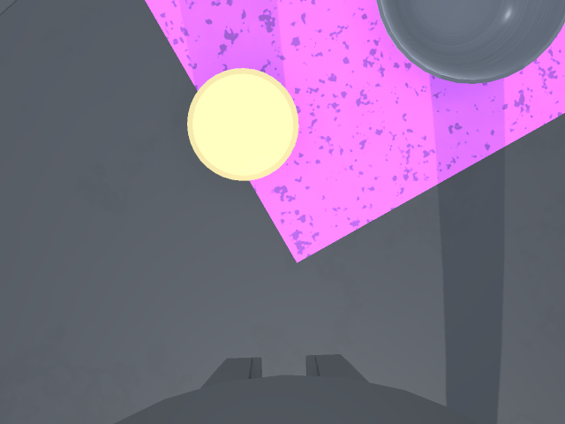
**Range to the can seen at (243, 124)? Measure in mm.**
It's 354 mm away.

**Tell me the distance from the camera to point (98, 281). Measure in mm.**
480 mm or so.

**In this picture, how far from the camera is point (161, 169)? Measure in mm.**
Close to 466 mm.

**How far does point (523, 139) lie from the point of view of this shot? Measure in mm.**
I'd say 477 mm.

**Estimate how far from the lens point (221, 339) is. Measure in mm.**
It's roughly 495 mm from the lens.

